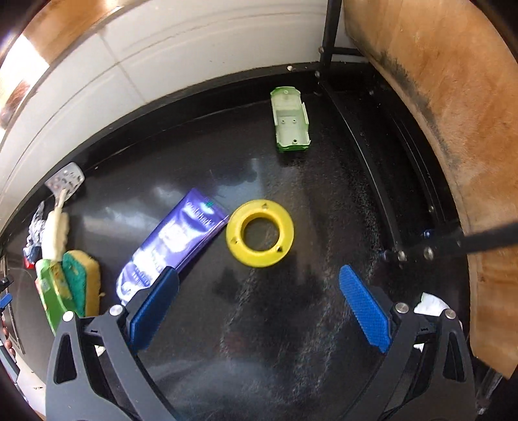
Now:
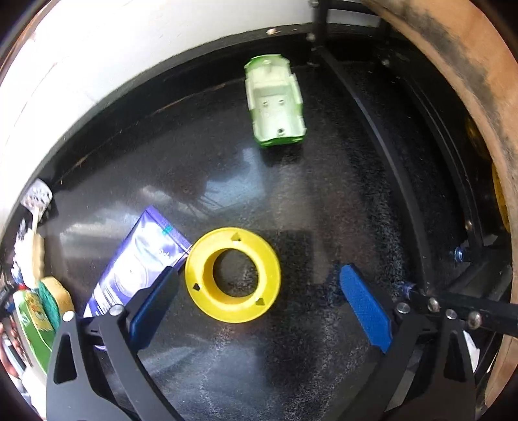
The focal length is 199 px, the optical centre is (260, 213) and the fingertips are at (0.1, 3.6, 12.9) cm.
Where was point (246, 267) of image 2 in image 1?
[268, 231]
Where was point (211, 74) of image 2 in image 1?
[244, 95]
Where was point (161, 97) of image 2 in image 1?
[203, 108]
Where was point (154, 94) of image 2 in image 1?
[199, 104]
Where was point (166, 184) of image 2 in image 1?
[205, 174]
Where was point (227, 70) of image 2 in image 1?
[256, 93]
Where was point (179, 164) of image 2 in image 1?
[217, 159]
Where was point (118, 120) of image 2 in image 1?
[166, 120]
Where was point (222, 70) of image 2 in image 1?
[252, 93]
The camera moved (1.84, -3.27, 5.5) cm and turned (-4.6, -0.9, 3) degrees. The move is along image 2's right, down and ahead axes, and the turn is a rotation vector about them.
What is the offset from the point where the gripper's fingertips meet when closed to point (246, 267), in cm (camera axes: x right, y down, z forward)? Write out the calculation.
In image 1: (268, 231)
Lens distortion: small
With the camera's turn undone = (268, 231) rotated by (4.6, 0.9, -3) degrees = (272, 214)
Shift in y = 214 - 267 = -53 px
Pixels from centre = 214 - 213 = 1 px
Depth = (focal length * move down - pixels from centre * move ahead) / shift = (199 * (-3.27) - 1 * 5.5) / (-53) = (-650.73 - 5.5) / (-53) = -656.23 / (-53) = 12.4 cm
Right of the camera = (x - centre x) * depth / focal length = (246 - 260) * 12.4 / 199 = -0.9 cm
Down from the camera = (y - centre y) * depth / focal length = (267 - 213) * 12.4 / 199 = 3.4 cm
Offset = (right, down, depth) - fingertips = (-0.9, 3.4, 12.4) - (0.1, 3.6, 12.9) = (-1.0, -0.2, -0.5) cm
If I closed now, would that point be between the fingertips? yes
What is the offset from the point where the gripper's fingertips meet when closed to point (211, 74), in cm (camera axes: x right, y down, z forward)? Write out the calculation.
In image 1: (244, 95)
Lens distortion: too large to triangulate
Depth: about 13.8 cm
Right of the camera: about -4.3 cm
Down from the camera: about -12.0 cm
Offset = (right, down, depth) - fingertips = (-4.3, -12.0, 13.8) - (0.1, 3.6, 12.9) = (-4.4, -15.6, 0.9) cm
If I closed now, would that point be between the fingertips? no
